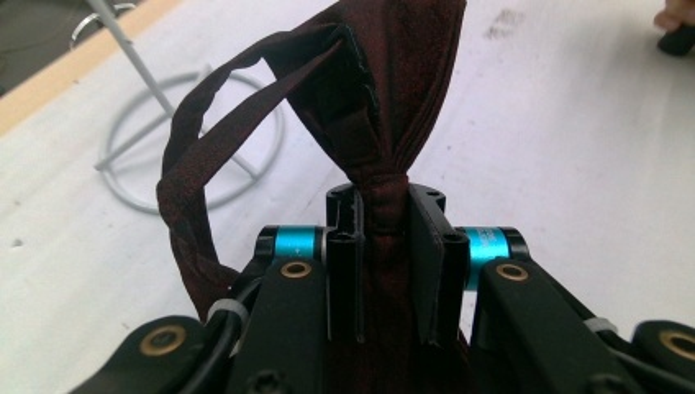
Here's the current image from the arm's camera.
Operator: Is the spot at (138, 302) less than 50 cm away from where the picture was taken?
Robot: Yes.
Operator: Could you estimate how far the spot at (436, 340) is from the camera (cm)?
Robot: 8.1 cm.
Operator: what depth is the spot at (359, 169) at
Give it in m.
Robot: 0.089 m.
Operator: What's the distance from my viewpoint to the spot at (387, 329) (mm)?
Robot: 90 mm.
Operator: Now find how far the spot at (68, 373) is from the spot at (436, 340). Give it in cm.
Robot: 21.5 cm.
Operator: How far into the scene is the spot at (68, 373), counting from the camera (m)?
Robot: 0.193 m.
